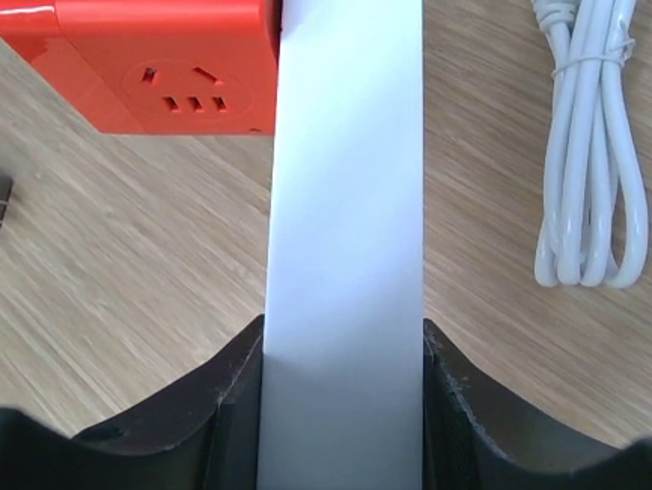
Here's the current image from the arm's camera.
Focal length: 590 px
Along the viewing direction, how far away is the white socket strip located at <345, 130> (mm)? 124
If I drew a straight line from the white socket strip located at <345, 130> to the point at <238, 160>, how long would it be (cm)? 20.2
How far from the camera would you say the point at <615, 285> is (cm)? 22.7
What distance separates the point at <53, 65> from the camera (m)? 0.139
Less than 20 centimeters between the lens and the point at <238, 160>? No
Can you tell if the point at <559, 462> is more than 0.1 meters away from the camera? No
